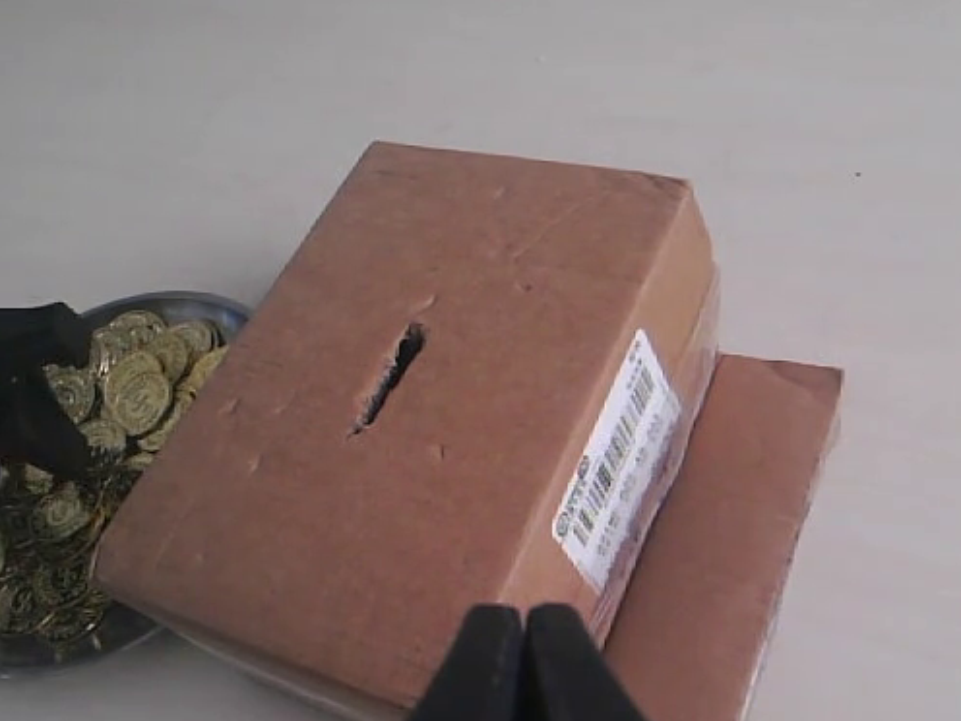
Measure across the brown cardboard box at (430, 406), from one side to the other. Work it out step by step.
Real span ≈ 15.6 cm
Opposite edges: (247, 328), (658, 504)
Span in the image = √((658 - 247)² + (504 - 328)²) = 447 px
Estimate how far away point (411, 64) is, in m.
0.580
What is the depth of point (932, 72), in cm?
46.8
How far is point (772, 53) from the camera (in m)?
0.505
